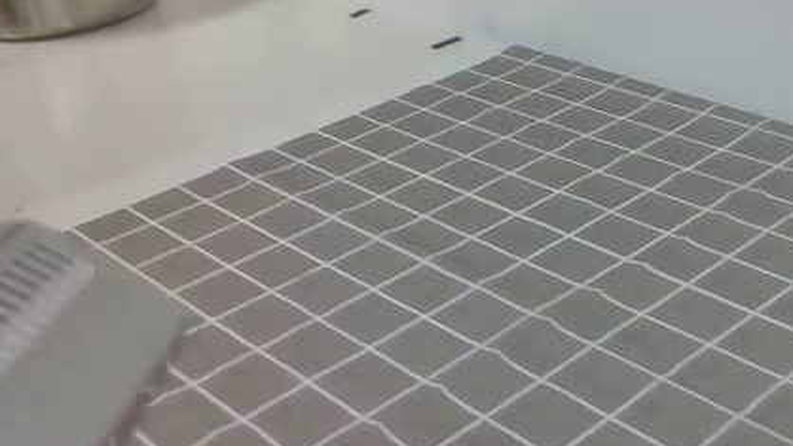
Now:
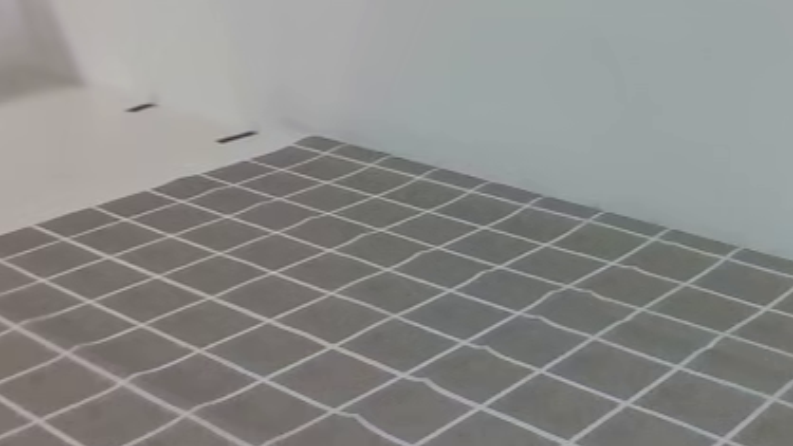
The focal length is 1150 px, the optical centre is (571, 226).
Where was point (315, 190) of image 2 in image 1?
[527, 98]
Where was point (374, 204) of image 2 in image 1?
[577, 111]
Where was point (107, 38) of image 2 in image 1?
out of view
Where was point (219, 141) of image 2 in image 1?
[433, 47]
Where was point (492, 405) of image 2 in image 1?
[696, 283]
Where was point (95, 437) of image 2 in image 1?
[418, 302]
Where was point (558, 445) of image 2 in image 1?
[749, 314]
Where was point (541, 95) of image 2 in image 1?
[716, 21]
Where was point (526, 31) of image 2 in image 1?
out of view
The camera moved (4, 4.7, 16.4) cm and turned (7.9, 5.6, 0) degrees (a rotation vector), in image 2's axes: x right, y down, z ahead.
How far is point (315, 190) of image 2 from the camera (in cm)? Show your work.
Same point in image 1: (527, 98)
Lens distortion: small
Corrected for the turn = (527, 98) rotated by (-7.9, -5.6, 0) degrees = (414, 257)
Disparity in x = 414 - 315 = 99 px
Pixels from centre = 414 - 571 = -157 px
Depth = (focal length × move right - pixels from centre × move ahead) / disparity = (1150 × 4 - (-157) × 16.4) / 99 = (4600 - (-2574.8)) / 99 = 7174.8 / 99 = 72.5 cm
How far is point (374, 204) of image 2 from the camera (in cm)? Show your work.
Same point in image 1: (577, 111)
Lens distortion: small
Corrected for the turn = (577, 111) rotated by (-7.9, -5.6, 0) degrees = (464, 270)
Disparity in x = 464 - 374 = 90 px
Pixels from centre = 464 - 571 = -107 px
Depth = (focal length × move right - pixels from centre × move ahead) / disparity = (1150 × 4 - (-107) × 16.4) / 90 = (4600 - (-1754.8)) / 90 = 6354.8 / 90 = 70.6 cm
